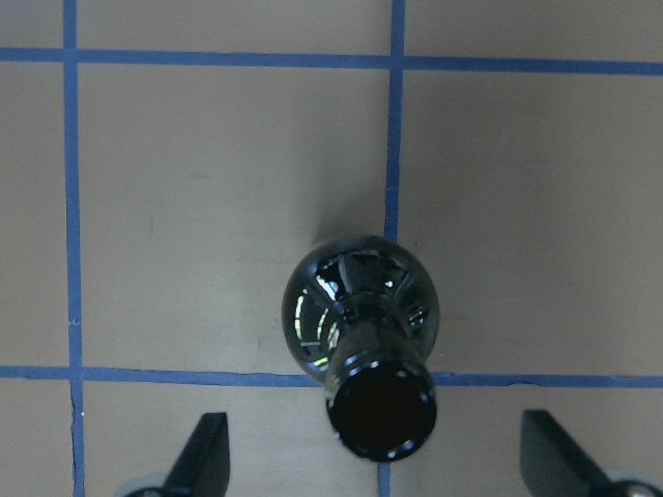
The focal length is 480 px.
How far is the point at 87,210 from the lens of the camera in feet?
1.182

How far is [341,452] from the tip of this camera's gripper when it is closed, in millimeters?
242

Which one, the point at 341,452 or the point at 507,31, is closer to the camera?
the point at 507,31

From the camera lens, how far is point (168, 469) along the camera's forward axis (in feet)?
1.241

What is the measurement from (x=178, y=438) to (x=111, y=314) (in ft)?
0.363

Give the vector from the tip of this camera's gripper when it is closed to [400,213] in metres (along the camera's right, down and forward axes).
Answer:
(0.037, -0.084, 0.203)

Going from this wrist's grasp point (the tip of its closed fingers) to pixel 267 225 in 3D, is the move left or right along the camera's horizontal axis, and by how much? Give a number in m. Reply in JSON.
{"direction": "left", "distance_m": 0.064}

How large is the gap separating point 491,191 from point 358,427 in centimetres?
28.3

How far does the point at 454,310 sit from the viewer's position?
37.0 centimetres

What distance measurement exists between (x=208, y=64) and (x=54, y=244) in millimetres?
179

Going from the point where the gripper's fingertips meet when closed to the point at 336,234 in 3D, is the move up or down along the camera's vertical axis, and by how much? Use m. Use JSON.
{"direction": "up", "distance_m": 0.069}

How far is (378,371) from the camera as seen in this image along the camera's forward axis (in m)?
0.116

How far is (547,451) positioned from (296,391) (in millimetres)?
269

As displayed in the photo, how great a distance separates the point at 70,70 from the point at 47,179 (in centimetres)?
8.2

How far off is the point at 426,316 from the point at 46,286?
0.302m

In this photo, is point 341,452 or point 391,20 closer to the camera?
point 391,20

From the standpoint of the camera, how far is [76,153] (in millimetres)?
356

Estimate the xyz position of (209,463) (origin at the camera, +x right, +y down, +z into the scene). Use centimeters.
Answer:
(-3.3, 5.7, 12.6)

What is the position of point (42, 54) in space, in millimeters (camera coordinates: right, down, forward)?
(-215, -142, 349)

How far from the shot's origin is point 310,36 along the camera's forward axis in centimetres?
35.0

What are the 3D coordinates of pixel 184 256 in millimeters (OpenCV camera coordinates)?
(-115, 6, 364)

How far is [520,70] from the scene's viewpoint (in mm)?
354

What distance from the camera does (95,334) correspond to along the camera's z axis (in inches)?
14.50

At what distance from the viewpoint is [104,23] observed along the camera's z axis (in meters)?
0.348
